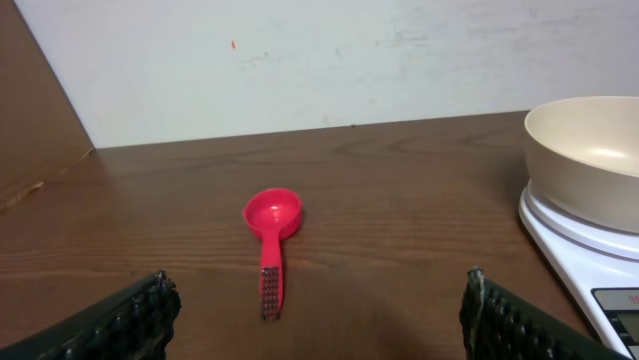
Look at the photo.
On which side, left or right, of the fingers is the red scoop at (x=272, y=213)?
=> left
60 centimetres forward along the gripper axis — would that still leave it short of the red scoop at (x=272, y=213)? (Y/N)
=> N
How far do the arm's fingertips sit from the white scale at (x=591, y=251)?
=> 28.0 centimetres
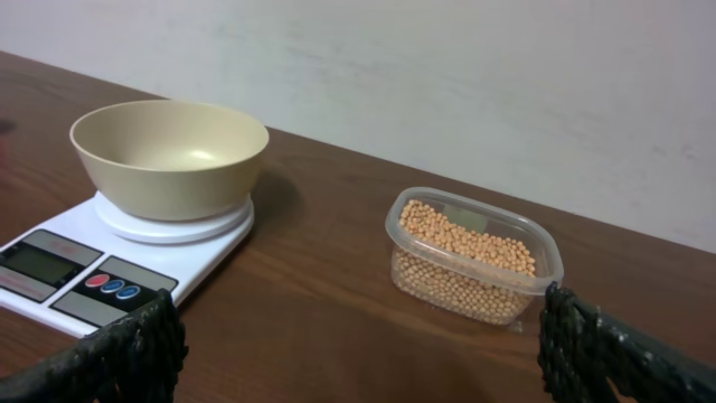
On which side, left or right, of the fingers is the display at (x=30, y=262)?
=> left
20 centimetres forward along the gripper axis — would that still leave it short of the display at (x=30, y=262)? (Y/N)
=> N
How far do the arm's fingertips sit from the white scale at (x=87, y=264)?
=> 29.1 centimetres
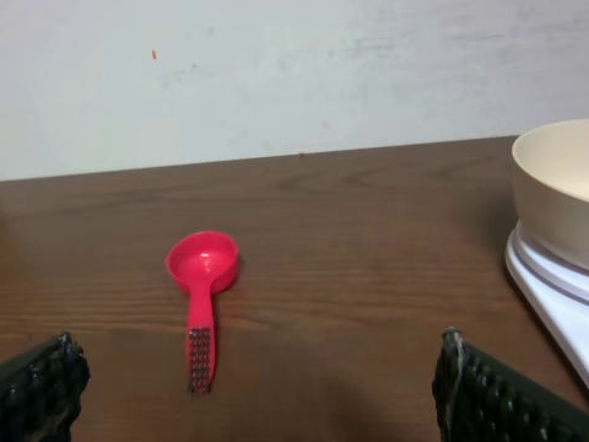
On which side, left or right, of the fingers is the red scoop at (x=201, y=262)?
=> left
40 centimetres forward along the gripper axis — would that still leave it short of the red scoop at (x=201, y=262)? (Y/N)
=> N
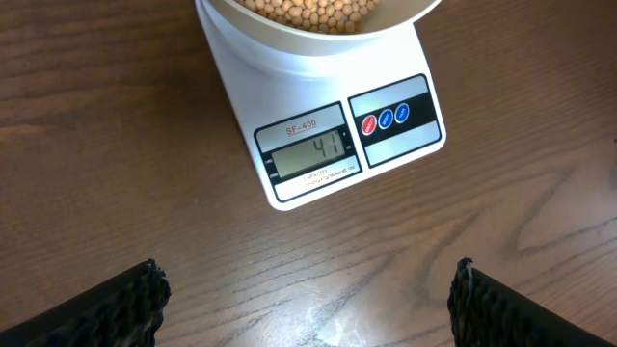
On which side, left or right, of the fingers is the white scale at (x=335, y=129)?
=> right
35 centimetres forward along the gripper axis — would that still leave it short of the display at (x=315, y=150)? (Y/N)
=> N
